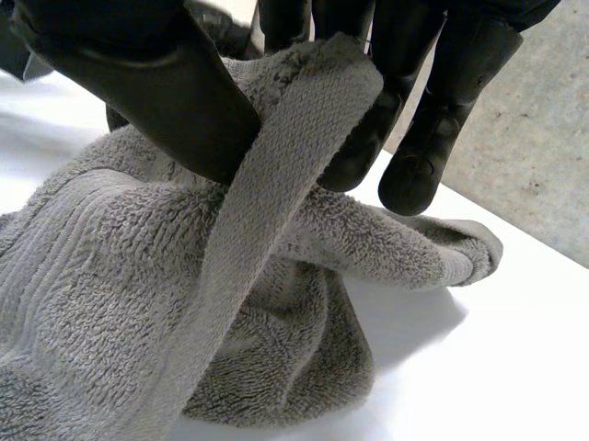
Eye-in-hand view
Question: Work out how far the spot at pixel (548, 339) is from the camera's viewpoint. Give it in cm.
Answer: 36.2cm.

Question: Please estimate how far the spot at pixel (548, 339) lies from the spot at pixel (426, 424). Give it in cm.
Answer: 21.0cm.

Question: Less than 70cm from the camera: is that where the spot at pixel (567, 350) is? (Y/N)
Answer: Y.

Question: I'm trying to tell which is farther from the camera, the spot at pixel (426, 424) or the spot at pixel (543, 243).
Answer: The spot at pixel (543, 243).

Question: Please tell me whether the spot at pixel (517, 415) or the spot at pixel (537, 130) is farther from the camera.
Answer: The spot at pixel (537, 130).

Question: At what distance from the camera does the spot at pixel (435, 206) appear in cm?
Answer: 58.1cm.

Question: What is the Euclidean distance between the spot at pixel (435, 206) and the spot at pixel (567, 350) in cm?
Answer: 27.3cm.

